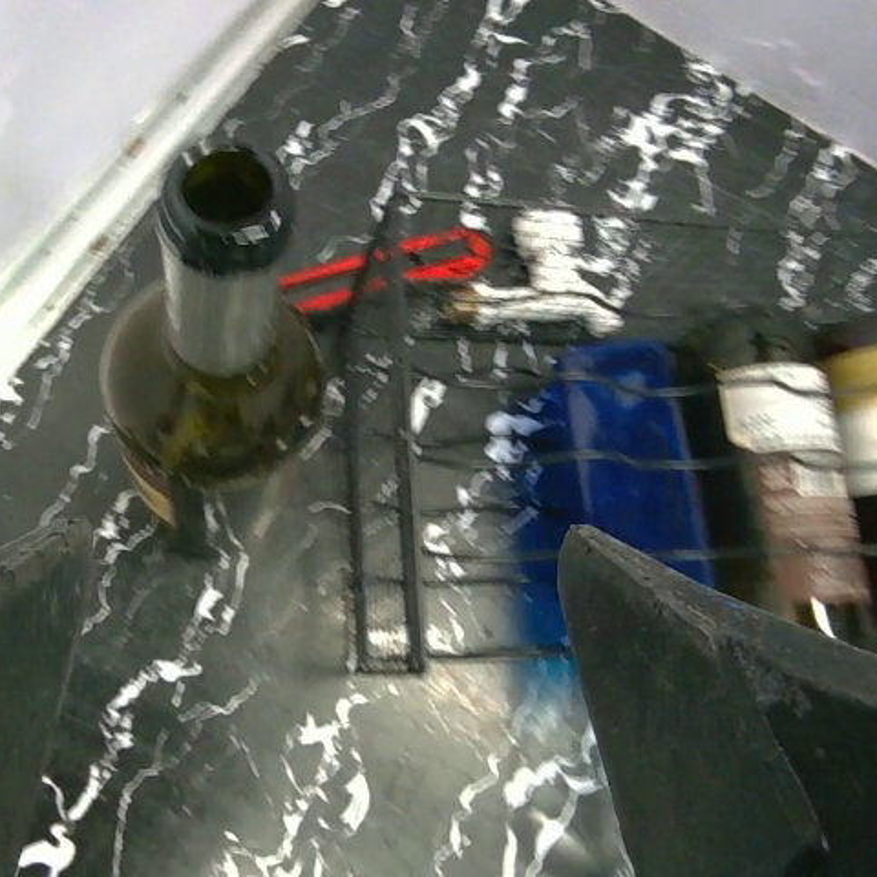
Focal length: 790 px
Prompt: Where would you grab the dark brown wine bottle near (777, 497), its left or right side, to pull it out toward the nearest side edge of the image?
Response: right

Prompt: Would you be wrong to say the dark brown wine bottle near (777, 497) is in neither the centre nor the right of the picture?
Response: yes

